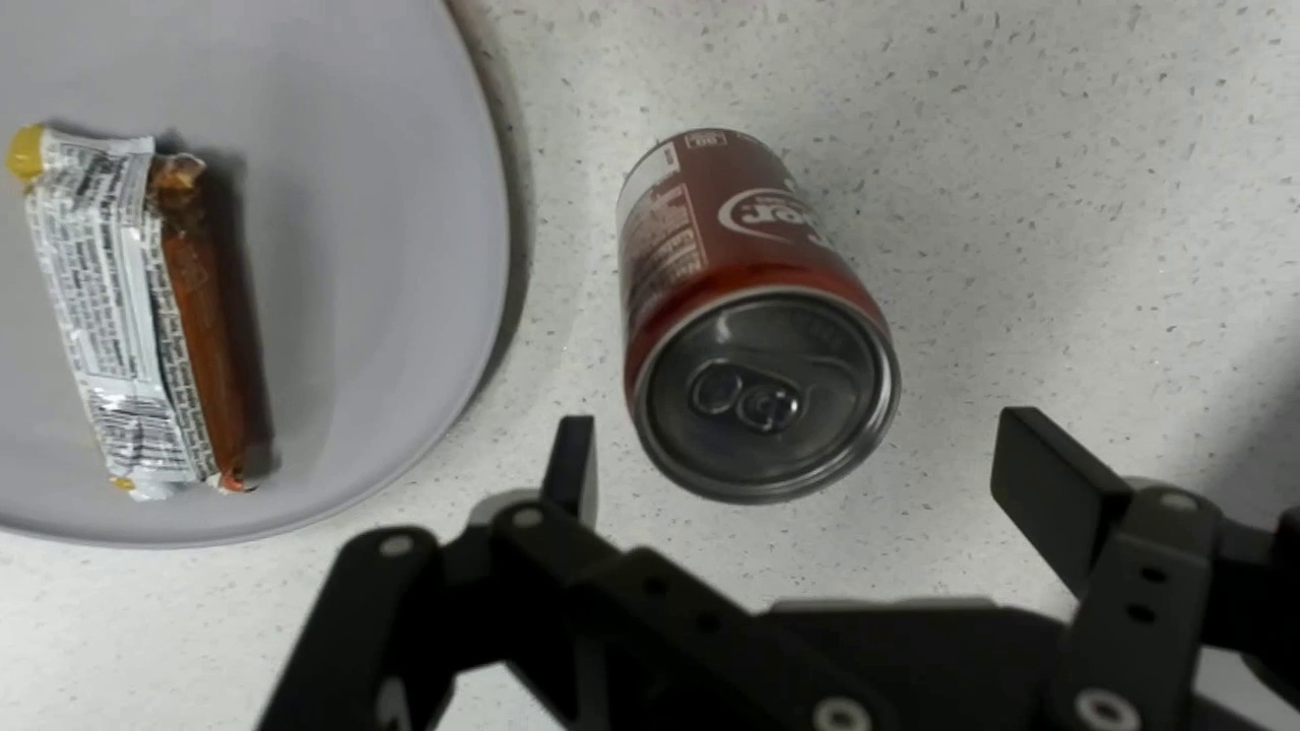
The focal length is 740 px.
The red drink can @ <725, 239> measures 4.9 centimeters across.
